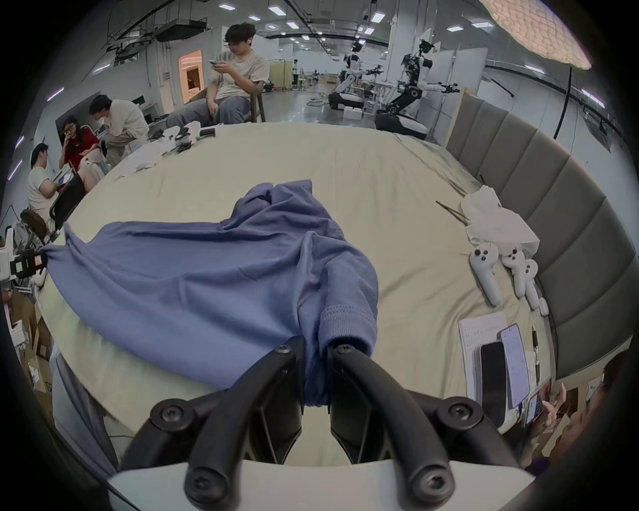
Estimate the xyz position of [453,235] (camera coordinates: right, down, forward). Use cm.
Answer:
(30.5, -4.7, 36.2)

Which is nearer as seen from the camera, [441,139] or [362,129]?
[362,129]

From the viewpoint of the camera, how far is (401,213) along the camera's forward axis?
38.7 cm

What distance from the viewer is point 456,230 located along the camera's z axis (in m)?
0.374

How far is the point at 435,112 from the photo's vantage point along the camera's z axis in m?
2.194

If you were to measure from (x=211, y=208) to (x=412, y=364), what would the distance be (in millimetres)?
464

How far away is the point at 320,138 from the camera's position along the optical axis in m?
0.626

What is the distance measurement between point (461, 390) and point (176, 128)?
135.8 cm

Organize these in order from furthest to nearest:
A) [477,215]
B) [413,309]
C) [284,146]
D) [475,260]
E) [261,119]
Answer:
[261,119] > [284,146] > [477,215] > [475,260] > [413,309]

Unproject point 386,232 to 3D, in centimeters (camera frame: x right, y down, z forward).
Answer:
(12.8, -4.6, 34.9)

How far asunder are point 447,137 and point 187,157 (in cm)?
123.0

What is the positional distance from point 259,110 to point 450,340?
1.775 metres

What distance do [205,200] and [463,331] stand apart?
0.578m

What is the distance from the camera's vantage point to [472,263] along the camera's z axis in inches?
12.34

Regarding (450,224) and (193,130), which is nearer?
(450,224)

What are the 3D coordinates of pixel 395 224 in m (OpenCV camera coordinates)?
(0.153, -0.064, 0.363)

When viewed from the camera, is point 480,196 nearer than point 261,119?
Yes

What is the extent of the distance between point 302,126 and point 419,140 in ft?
1.960

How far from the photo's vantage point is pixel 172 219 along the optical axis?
0.335 metres

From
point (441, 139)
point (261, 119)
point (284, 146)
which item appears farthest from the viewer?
point (441, 139)

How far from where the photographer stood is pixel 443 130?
208.5 cm

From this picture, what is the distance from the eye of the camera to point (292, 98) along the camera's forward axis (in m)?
3.869

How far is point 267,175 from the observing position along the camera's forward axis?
0.443m
